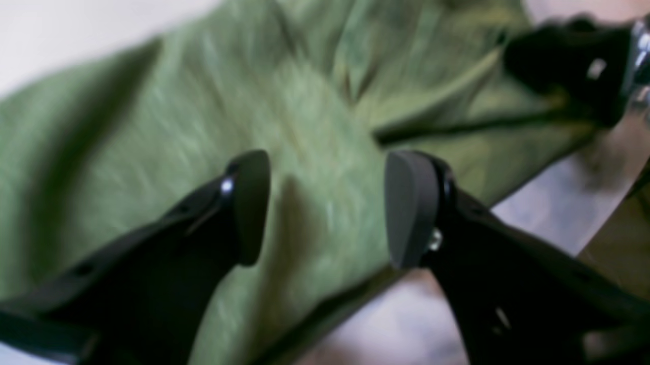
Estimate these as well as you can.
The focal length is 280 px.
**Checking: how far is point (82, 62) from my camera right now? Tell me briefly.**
Depth: 13.5 cm.

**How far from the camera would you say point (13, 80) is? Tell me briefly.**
It's 12.7 cm away.

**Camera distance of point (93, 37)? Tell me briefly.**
14.0 cm.

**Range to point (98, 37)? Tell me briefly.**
Close to 14.0 cm.

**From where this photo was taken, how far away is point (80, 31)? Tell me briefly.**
Depth: 13.9 cm.

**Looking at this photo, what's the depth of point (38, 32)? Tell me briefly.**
Depth: 13.5 cm.

